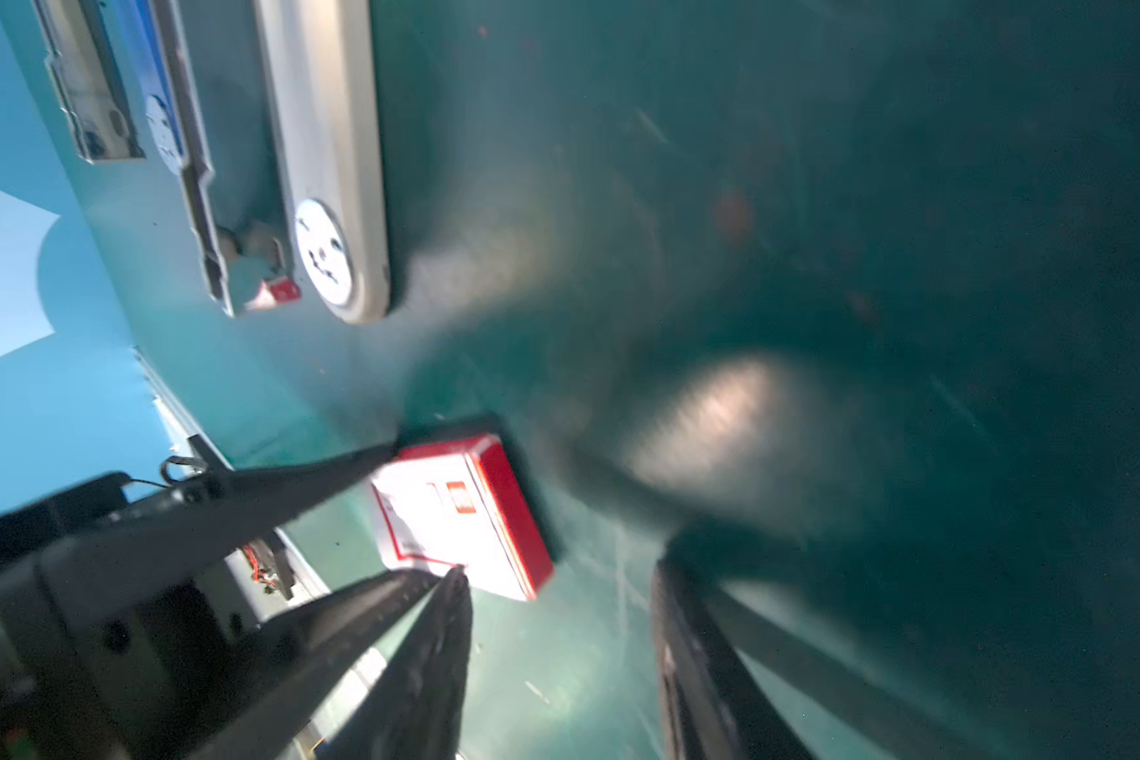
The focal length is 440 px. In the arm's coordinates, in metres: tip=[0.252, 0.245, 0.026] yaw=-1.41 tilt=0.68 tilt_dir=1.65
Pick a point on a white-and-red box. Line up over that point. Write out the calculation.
White-and-red box: pixel (451, 513)
Spot straight below the gripper: (588, 539)
Gap right in the picture ≈ -0.038 m
Gap up in the picture ≈ -0.008 m (measured parallel to the ground, though from here the point appears above the landing spot)
Picture right, in the arm's axes = (cos(yaw), sin(yaw)) = (cos(-1.41), sin(-1.41)) = (0.160, -0.987)
Picture up, in the arm's axes = (-sin(yaw), cos(yaw)) = (0.987, 0.160)
Move = gap right × picture right + gap up × picture up = -0.038 × (0.160, -0.987) + (-0.008) × (0.987, 0.160) = (-0.014, 0.036) m
Target = tip + move = (0.252, 0.245) + (-0.014, 0.036) = (0.238, 0.281) m
Distance to move = √((-0.014)² + 0.036²) = 0.039 m
Lined up to begin with (within 0.02 m)? 0.039 ≥ 0.02, so no
